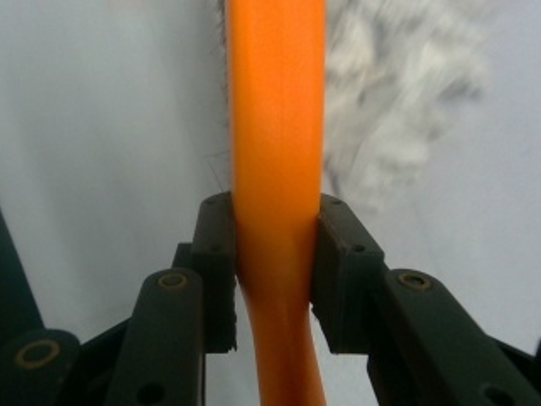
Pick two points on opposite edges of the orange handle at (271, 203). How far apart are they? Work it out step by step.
Actual span ≈ 2.1 cm
Opposite edges: (234, 203), (318, 203)
Span in pixels = 318 − 234 = 84 px
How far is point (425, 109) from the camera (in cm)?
17.8
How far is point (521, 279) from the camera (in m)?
0.179
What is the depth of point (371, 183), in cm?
17.9
